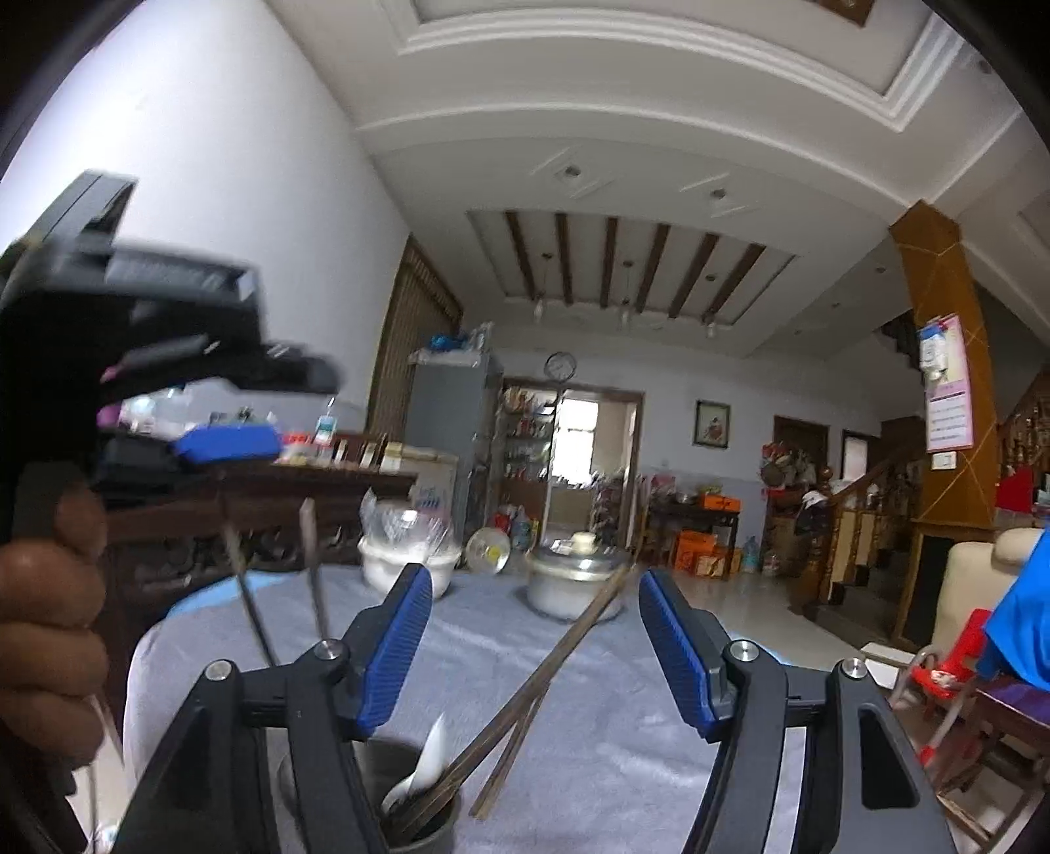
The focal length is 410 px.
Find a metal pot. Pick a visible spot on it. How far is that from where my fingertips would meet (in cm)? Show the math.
Where the fingertips would meet: pixel (535, 574), depth ≈ 12.9 cm
Metal pot: pixel (566, 570), depth ≈ 62.3 cm
Ahead = object depth - fingertip depth = 62.3 - 12.9 = 49.4 cm
Right of the fingertips ≈ 5.4 cm
Down from the fingertips ≈ 13.3 cm
Distance = √(ahead² + right² + down²) = √(49.4² + 5.4² + 13.3²) = 51.4 cm
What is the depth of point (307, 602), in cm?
49.8
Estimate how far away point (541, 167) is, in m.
2.03
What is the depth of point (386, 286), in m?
2.60
